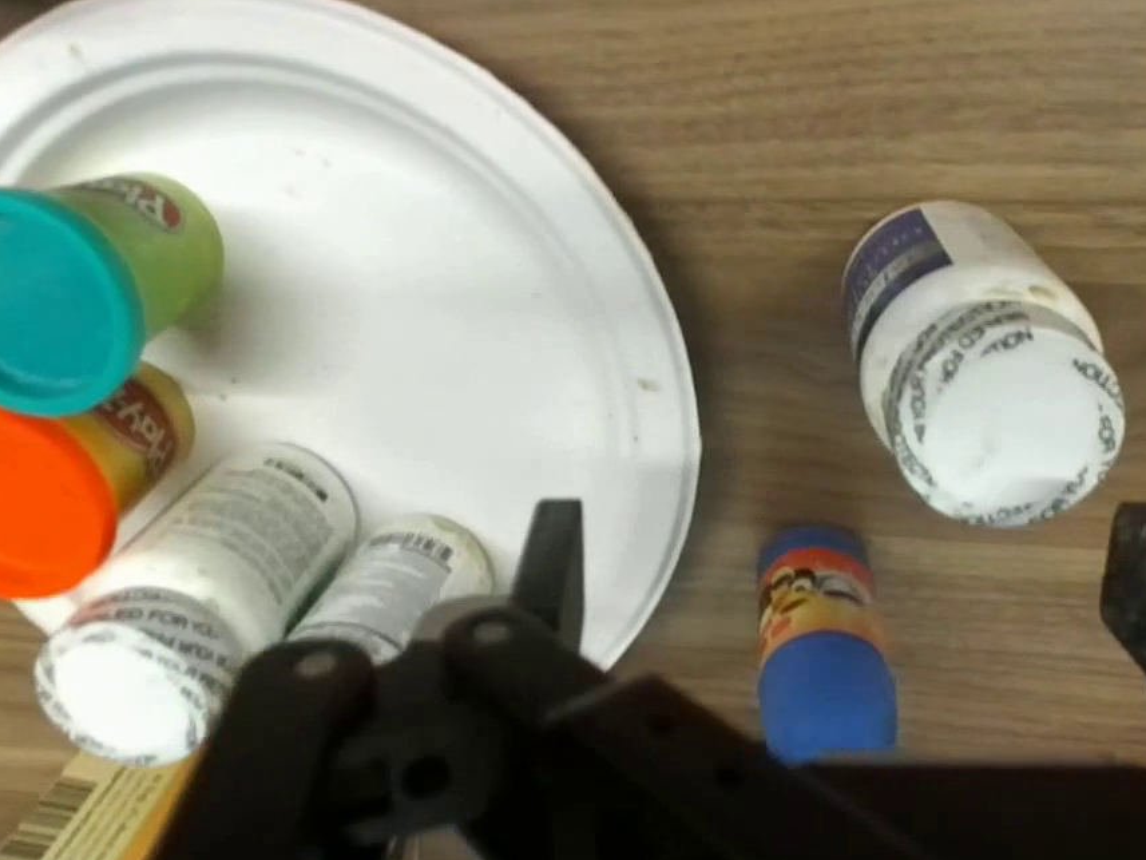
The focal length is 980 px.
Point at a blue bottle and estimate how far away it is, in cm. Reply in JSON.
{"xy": [828, 701], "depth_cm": 21.6}
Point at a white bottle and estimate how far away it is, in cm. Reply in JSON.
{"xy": [1007, 408], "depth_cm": 17.0}
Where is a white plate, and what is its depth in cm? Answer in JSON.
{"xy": [457, 274], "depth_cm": 25.7}
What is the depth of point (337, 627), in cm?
23.3
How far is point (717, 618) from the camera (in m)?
0.298
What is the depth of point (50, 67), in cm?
22.7
